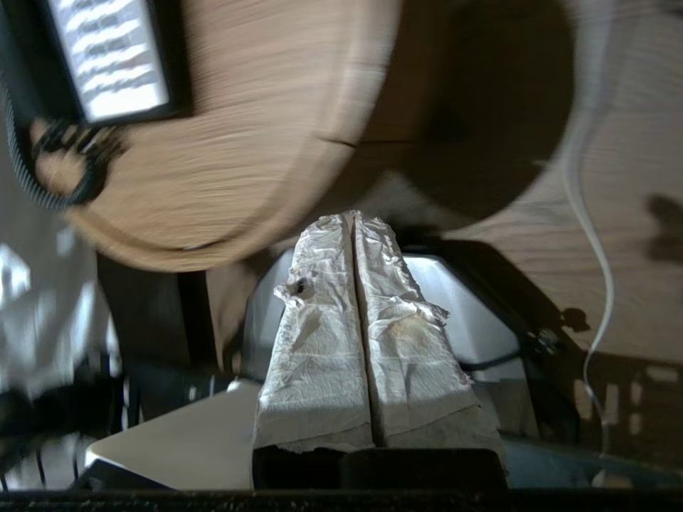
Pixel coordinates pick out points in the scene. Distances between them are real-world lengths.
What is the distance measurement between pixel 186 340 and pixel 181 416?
66.9 cm

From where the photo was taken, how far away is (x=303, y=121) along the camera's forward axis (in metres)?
0.295

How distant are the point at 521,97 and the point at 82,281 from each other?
85.1cm

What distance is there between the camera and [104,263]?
34.05 inches

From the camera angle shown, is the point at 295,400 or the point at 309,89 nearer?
the point at 295,400

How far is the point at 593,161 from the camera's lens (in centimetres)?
77.9

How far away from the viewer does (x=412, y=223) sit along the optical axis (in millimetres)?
932

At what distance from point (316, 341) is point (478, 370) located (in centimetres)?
61.2

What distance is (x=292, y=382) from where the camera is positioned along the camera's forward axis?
77 millimetres

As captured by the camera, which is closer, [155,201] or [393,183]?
[155,201]

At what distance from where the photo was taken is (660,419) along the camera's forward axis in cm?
81.4

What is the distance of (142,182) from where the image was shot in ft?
1.233

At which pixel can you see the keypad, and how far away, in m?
(108,56), 0.310 m

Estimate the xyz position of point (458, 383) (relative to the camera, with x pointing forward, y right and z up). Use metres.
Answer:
(0.078, 0.019, -0.021)

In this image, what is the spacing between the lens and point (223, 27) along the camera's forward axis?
1.015 feet

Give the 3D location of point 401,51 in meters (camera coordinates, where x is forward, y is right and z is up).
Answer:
(0.266, 0.034, 0.118)

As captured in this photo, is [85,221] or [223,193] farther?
[85,221]

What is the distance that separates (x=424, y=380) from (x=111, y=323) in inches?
36.87
